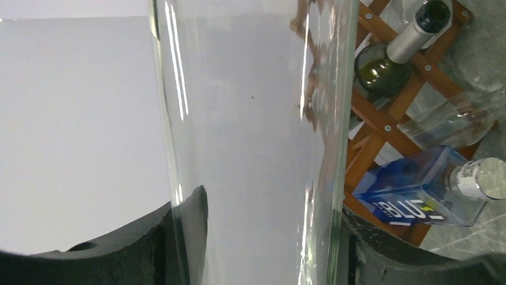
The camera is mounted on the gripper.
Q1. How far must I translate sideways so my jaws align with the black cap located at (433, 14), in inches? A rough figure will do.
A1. right 6

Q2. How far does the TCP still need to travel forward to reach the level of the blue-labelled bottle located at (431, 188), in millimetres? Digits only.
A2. 66

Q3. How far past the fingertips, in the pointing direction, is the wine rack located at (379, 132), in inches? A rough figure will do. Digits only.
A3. 7

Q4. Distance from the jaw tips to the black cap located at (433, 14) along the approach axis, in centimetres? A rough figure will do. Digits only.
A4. 19

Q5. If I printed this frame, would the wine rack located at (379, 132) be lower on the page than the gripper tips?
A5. Nope

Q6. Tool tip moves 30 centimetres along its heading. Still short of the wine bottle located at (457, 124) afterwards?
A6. Nope

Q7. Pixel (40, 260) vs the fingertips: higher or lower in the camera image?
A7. Lower

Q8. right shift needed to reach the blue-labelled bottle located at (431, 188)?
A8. Yep

